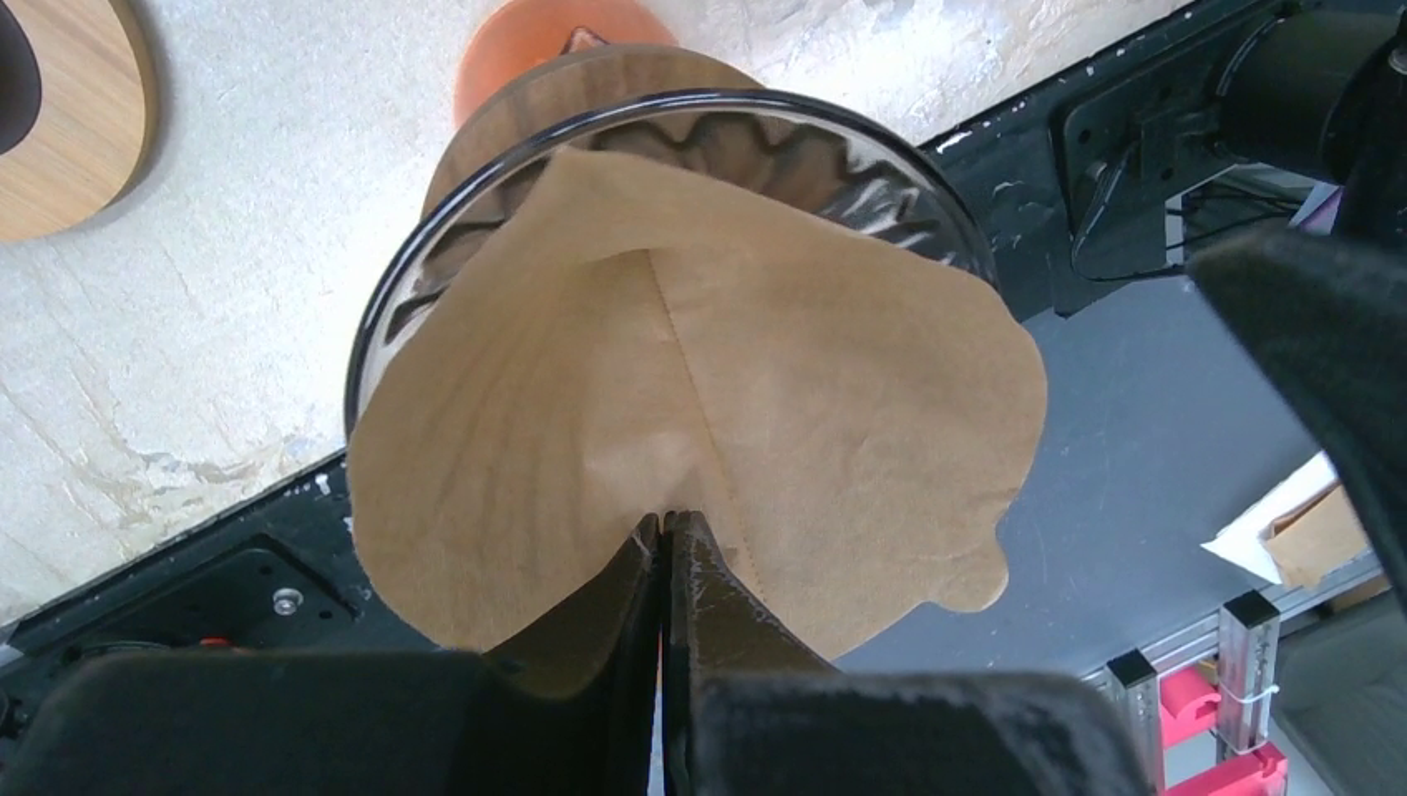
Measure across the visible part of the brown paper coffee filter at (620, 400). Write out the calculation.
Real size: about 12.3 cm
Edges: (373, 395), (1042, 410)
Apparent size = sqrt((1042 - 373)^2 + (410 - 395)^2) = 669 px
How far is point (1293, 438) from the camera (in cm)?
49.4
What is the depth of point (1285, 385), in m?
0.078
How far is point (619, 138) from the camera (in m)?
0.113
